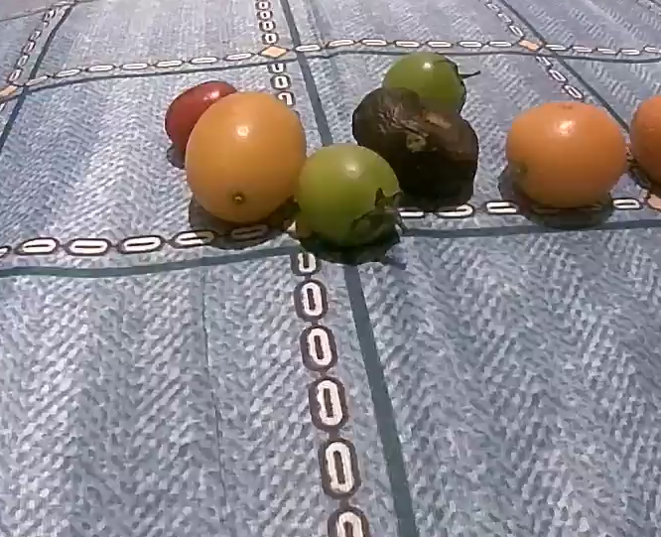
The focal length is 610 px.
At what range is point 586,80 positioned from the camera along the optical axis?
0.26 meters

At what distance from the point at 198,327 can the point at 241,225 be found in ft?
0.13

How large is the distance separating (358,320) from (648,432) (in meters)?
0.08

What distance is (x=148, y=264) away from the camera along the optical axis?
167mm

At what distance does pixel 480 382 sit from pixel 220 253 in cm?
8.0

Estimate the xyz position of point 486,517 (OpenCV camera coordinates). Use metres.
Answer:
(0.032, 0.049, 0.113)

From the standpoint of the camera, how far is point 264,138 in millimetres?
166

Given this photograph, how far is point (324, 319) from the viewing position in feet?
0.50

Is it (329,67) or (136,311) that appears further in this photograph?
(329,67)

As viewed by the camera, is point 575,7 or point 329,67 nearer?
point 329,67

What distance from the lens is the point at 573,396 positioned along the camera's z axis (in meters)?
0.14

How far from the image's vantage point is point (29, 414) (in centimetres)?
12.9

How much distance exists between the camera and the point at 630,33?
314 mm

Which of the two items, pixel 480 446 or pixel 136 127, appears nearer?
pixel 480 446

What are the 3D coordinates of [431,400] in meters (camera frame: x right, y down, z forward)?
(0.023, 0.029, 0.134)

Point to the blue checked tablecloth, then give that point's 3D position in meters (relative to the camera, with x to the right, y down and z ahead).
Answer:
(144, 449), at (-0.041, 0.038, 0.124)

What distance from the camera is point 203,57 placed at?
0.27 meters

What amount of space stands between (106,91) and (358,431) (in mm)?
194
